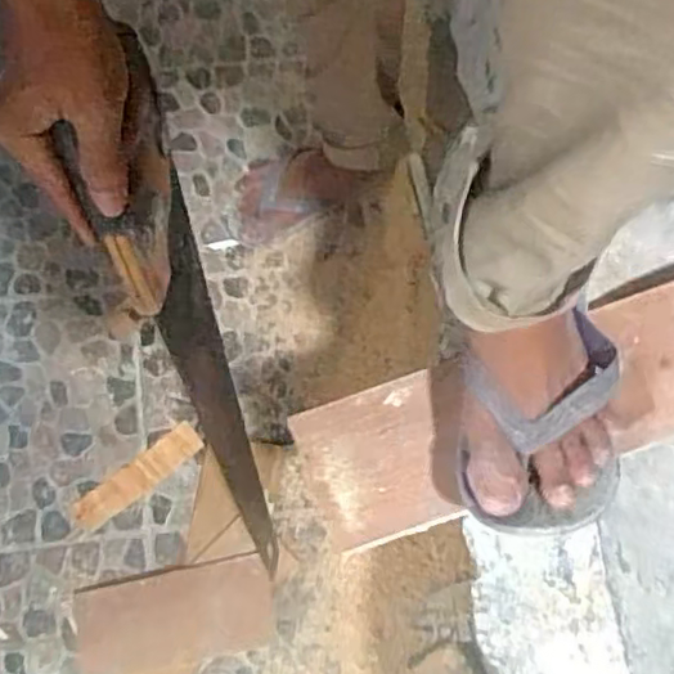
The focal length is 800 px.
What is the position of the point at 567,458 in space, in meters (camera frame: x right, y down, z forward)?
(0.135, 0.071, 0.473)

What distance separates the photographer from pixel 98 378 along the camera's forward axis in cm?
102.9

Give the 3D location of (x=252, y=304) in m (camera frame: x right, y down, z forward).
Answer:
(-0.112, -0.044, 1.071)

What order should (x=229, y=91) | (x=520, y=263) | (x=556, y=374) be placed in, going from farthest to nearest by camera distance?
(x=229, y=91) > (x=556, y=374) > (x=520, y=263)

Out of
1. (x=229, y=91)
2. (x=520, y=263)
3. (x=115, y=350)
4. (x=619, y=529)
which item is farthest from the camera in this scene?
(x=229, y=91)

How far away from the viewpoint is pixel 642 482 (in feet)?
1.950

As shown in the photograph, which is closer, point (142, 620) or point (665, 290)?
point (665, 290)

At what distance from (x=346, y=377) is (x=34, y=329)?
0.414 m

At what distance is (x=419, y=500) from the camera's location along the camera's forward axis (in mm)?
540

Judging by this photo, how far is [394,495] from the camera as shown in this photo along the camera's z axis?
543 mm

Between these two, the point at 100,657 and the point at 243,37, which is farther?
the point at 243,37

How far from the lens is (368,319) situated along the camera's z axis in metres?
1.058

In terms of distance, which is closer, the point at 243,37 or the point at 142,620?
the point at 142,620

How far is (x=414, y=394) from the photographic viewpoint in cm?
56.9

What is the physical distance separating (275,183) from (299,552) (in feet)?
1.614

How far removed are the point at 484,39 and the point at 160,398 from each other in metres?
0.571

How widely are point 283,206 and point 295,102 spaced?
0.161 metres

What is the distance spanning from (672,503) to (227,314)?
623 millimetres

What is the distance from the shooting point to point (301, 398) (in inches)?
40.62

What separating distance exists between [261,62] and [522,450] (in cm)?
85.4

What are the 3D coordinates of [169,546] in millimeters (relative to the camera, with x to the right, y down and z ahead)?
(-204, 255, 967)

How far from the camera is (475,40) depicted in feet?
2.991

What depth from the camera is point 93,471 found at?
0.994 metres
